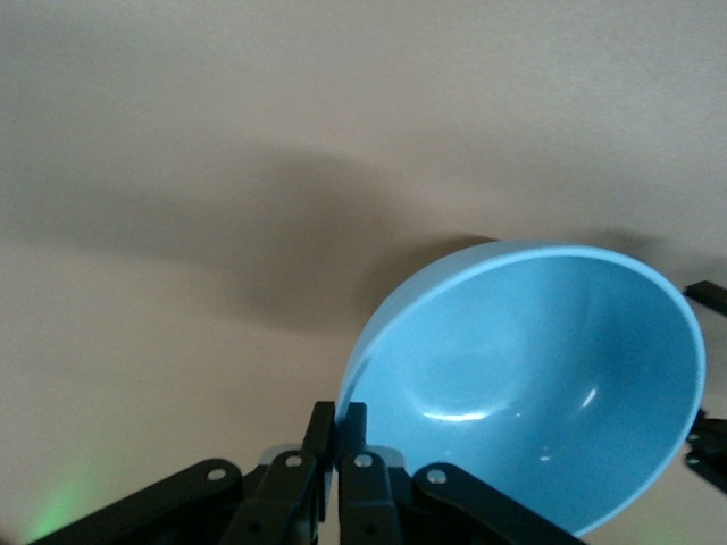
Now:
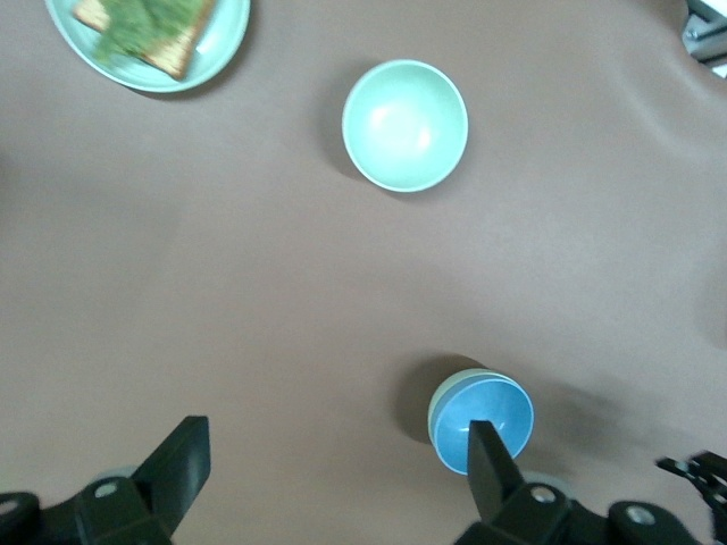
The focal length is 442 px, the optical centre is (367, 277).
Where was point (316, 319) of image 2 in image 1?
[187, 215]
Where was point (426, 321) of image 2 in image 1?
[392, 184]
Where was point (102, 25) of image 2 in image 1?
out of view
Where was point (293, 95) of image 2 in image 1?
out of view
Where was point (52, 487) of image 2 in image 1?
out of view
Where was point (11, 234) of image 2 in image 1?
out of view
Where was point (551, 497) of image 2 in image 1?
on the gripper
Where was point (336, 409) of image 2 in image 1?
[274, 355]
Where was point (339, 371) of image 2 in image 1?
[257, 297]
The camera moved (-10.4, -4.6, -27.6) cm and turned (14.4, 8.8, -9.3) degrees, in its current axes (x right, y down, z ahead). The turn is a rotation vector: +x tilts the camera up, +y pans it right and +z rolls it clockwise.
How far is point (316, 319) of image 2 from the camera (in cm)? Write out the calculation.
Same point in image 1: (187, 215)
Lens distortion: small
Without the rotation = (187, 215) rotated by (-14.4, -8.8, 9.3) degrees = (109, 290)
Shift in x = 109 - 316 = -207 px
Pixels from centre = 109 - 367 = -258 px
Depth = (focal length · move right - pixels from centre · move ahead) / shift = (442 · (-10.4) - (-258) · (-27.6)) / (-207) = (-4596.8 - 7120.8) / (-207) = -11717.6 / (-207) = 56.6 cm
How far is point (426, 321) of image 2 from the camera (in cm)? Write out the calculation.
Same point in image 1: (392, 184)
Lens distortion: small
Without the rotation = (392, 184) rotated by (-14.4, -8.8, 9.3) degrees = (330, 296)
Shift in x = 330 - 426 = -96 px
Pixels from centre = 330 - 367 = -37 px
Depth = (focal length · move right - pixels from centre · move ahead) / shift = (442 · (-10.4) - (-37) · (-27.6)) / (-96) = (-4596.8 - 1021.2) / (-96) = -5618 / (-96) = 58.5 cm
